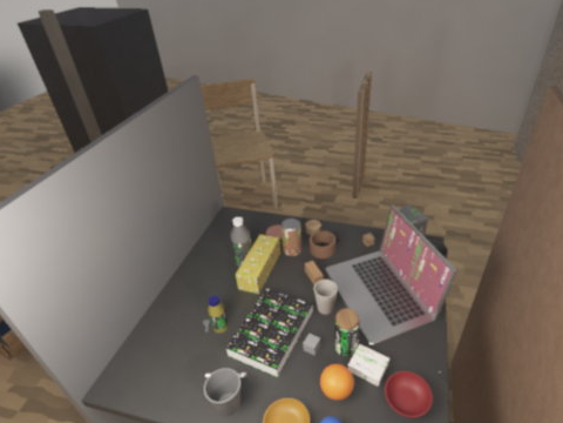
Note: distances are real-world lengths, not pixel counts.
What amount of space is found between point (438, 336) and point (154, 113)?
102.1 centimetres

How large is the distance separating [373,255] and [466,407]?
717 millimetres

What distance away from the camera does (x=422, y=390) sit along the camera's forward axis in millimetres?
921

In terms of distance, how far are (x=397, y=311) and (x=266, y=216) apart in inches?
25.58

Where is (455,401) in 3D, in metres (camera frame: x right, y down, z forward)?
(0.753, 0.819, 1.605)

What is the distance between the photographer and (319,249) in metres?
1.312

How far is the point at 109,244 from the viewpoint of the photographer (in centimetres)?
102.3

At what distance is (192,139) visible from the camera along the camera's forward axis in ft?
4.370

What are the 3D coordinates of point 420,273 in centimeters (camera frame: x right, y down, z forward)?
(41.5, 18.4, 111.4)

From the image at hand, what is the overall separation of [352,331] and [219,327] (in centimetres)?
38.5

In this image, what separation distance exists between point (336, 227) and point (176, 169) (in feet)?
2.011

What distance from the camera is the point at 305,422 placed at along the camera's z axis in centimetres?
89.3

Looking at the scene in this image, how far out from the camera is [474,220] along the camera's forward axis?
261.6 centimetres

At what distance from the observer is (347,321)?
37.97 inches

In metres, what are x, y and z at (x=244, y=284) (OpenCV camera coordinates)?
(-0.115, 0.233, 1.227)

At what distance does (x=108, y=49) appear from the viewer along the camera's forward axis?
2.535m

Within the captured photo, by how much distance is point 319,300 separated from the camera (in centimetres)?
110.5
